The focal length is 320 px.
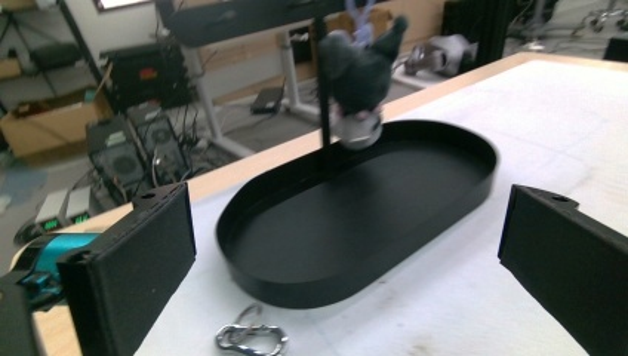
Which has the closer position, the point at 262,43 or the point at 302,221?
the point at 302,221

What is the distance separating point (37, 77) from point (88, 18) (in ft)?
1.907

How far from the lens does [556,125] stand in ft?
1.363

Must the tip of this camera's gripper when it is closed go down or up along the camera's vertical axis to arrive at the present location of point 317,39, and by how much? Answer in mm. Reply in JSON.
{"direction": "up", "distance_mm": 131}

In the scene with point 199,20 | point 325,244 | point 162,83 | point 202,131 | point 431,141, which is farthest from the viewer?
point 162,83

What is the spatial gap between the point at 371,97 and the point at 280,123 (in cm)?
185.3

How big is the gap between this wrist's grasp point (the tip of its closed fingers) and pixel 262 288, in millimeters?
144

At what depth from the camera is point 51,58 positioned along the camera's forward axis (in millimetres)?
2164

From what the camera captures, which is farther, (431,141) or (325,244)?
(431,141)

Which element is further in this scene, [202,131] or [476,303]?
[202,131]

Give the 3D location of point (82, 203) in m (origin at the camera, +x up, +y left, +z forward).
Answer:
(-0.107, 0.961, 1.320)

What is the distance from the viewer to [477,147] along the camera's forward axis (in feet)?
1.178

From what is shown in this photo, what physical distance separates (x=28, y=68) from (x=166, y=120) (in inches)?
58.86

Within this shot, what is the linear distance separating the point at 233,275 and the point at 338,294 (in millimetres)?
83

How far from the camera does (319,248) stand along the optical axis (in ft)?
0.923

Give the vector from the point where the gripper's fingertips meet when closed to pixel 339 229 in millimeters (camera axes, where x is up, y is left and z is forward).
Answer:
(-40, -14, 185)

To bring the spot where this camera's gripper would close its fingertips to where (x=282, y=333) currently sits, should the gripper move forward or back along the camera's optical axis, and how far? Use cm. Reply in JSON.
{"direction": "forward", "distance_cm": 10.6}

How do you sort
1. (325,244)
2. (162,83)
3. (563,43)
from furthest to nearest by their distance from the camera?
(563,43) > (162,83) > (325,244)

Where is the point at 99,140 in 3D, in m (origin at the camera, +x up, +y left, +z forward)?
(0.155, 0.876, 1.305)

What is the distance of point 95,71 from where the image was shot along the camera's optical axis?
2359 millimetres

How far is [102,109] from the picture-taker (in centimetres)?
219.4

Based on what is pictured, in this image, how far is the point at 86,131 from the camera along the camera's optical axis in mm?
1416

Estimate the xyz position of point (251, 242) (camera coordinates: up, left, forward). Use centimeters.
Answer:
(-5.9, 5.8, 29.6)

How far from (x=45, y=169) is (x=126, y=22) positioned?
4.374ft

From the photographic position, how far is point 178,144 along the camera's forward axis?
1.595m

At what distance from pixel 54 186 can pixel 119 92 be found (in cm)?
93.0

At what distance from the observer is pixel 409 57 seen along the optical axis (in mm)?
2673
